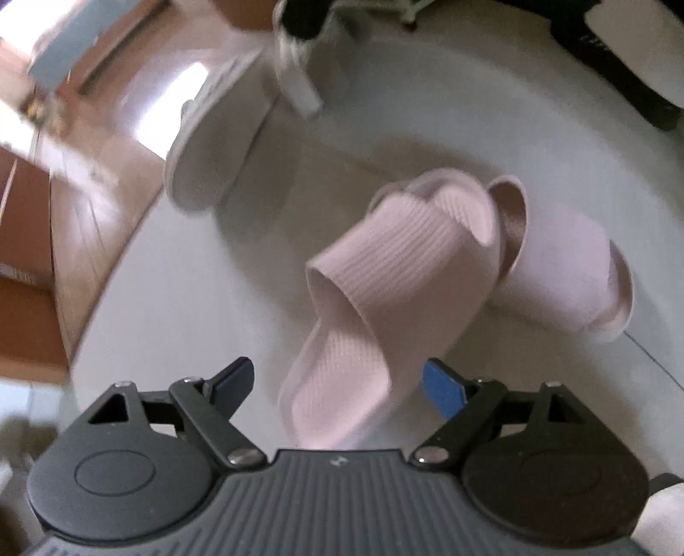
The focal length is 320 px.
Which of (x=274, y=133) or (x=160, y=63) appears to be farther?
(x=160, y=63)

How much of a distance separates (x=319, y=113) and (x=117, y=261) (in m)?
0.396

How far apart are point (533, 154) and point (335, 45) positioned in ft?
0.792

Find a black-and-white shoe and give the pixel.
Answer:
[632, 56]

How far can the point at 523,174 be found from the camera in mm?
258

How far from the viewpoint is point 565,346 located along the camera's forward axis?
21.6 centimetres

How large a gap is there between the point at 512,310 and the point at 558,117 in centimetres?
23.6

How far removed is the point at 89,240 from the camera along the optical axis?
494 millimetres

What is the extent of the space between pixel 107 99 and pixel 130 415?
1.361m

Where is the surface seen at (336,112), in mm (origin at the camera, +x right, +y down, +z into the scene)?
(-10, -218, 348)

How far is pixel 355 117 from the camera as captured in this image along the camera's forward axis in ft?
1.103

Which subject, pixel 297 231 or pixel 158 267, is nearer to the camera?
pixel 297 231

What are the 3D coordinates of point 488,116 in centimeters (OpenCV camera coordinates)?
(15.7, -18.9, 28.3)

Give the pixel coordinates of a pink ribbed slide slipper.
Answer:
(384,278)

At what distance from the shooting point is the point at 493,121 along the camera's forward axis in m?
0.281

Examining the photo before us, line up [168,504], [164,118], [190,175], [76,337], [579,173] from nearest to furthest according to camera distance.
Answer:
[168,504] < [579,173] < [190,175] < [76,337] < [164,118]

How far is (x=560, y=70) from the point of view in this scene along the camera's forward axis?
0.878 ft

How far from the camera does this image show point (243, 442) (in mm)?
64

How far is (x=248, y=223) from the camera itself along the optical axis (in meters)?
0.344
